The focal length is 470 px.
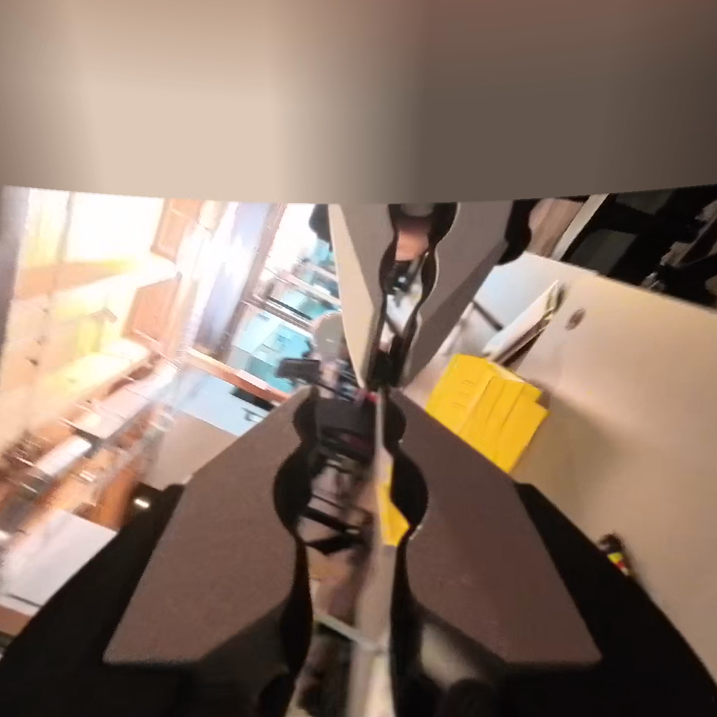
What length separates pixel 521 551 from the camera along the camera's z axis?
7.6 cm

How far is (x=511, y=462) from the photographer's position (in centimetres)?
65.0

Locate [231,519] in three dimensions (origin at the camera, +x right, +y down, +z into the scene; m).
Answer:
(-0.023, 0.030, 0.082)

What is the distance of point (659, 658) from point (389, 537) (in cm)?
65.1

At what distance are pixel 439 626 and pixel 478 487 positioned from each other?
0.034m

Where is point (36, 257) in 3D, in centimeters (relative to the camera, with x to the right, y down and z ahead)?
(-265.3, -75.7, 408.9)

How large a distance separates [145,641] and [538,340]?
80.8 centimetres

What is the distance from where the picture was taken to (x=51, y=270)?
4.225m

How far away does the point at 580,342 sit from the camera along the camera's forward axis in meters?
0.662

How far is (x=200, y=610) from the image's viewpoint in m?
0.064

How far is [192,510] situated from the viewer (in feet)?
0.275

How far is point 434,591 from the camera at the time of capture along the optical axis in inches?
2.67

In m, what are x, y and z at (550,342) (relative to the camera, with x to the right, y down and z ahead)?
(0.298, -0.013, 0.750)

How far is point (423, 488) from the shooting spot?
92 mm

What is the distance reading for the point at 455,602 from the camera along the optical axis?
66 mm

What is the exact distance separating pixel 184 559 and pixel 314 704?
130.4 cm
